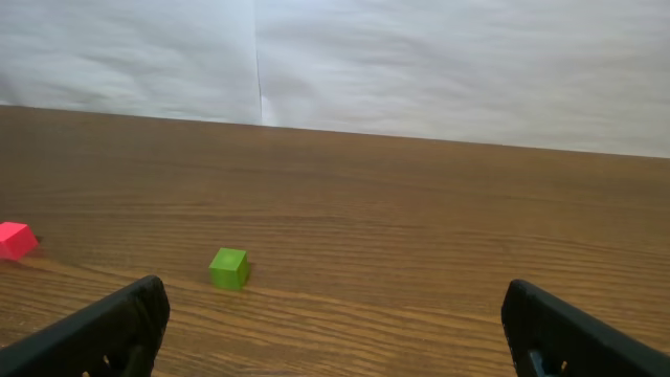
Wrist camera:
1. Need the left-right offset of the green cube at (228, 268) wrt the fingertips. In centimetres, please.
left: 9.6 cm
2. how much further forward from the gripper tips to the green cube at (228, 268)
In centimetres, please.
16.0 cm
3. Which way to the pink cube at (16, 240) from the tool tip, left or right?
left
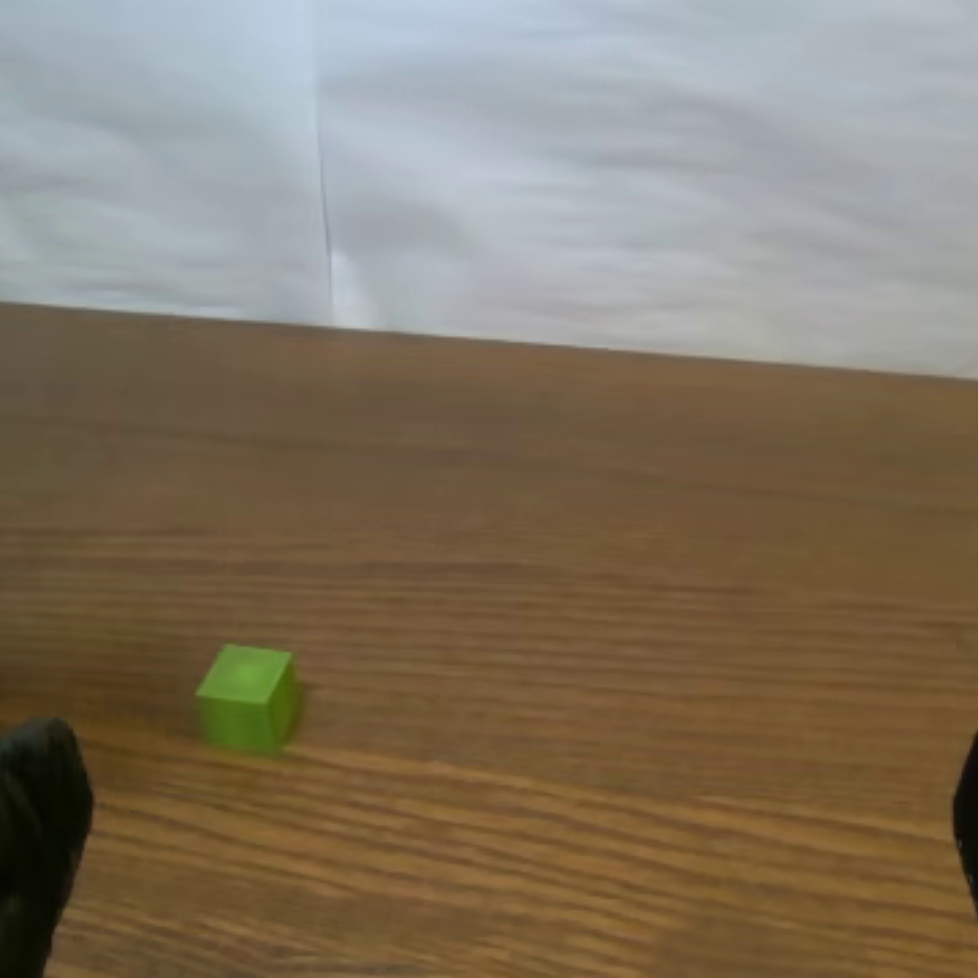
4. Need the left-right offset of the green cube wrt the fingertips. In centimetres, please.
left: 9.7 cm
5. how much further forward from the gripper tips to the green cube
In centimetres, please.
16.3 cm
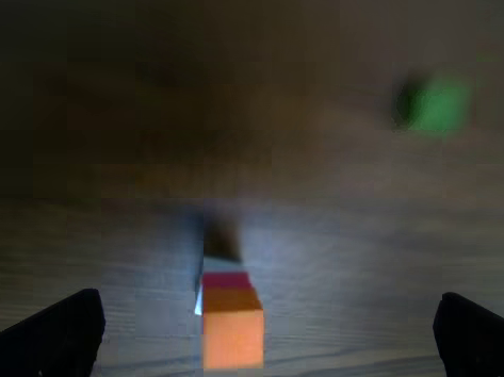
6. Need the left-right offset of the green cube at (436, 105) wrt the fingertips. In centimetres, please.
right: 9.4 cm
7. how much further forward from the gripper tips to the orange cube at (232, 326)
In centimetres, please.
2.8 cm
